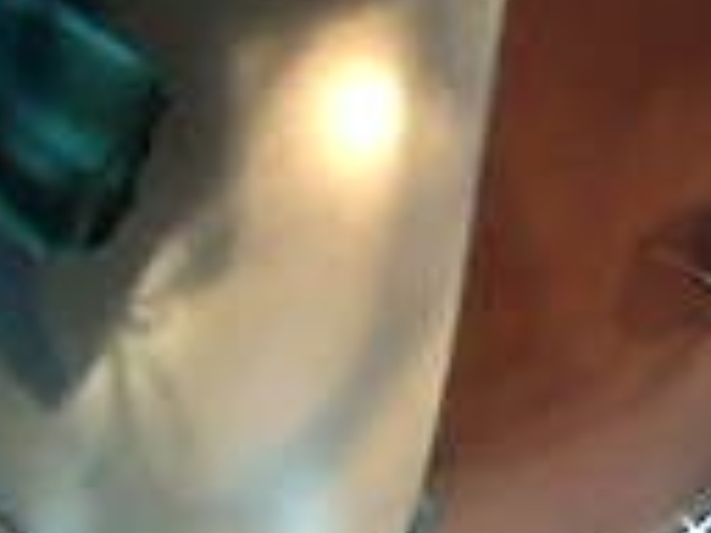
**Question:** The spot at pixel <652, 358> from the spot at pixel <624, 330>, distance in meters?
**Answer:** About 0.231 metres

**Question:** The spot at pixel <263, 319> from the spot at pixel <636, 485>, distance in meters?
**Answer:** About 2.225 metres

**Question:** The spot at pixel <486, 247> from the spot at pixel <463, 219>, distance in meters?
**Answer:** About 0.906 metres

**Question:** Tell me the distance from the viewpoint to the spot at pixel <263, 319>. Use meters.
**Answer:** About 0.105 metres

